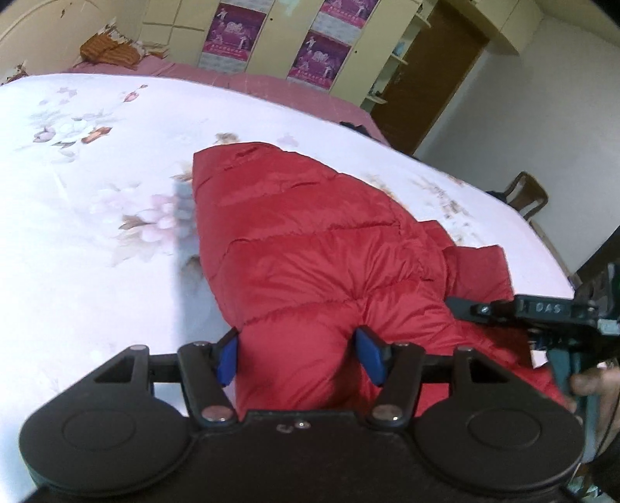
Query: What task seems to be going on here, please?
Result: Handling or folding a red puffy garment
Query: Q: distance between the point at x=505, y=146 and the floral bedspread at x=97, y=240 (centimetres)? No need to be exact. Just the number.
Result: 308
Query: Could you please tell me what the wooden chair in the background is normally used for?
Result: Sitting on
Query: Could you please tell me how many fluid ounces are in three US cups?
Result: There are 24 US fluid ounces in three US cups.
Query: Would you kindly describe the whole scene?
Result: A red quilted garment is held by black grippers with blue tips over a white surface with a floral pattern. Behind it are a pink-covered surface, cream cabinets with purple posters, and a brown door. A second gripper and part of a hand are visible on the right.
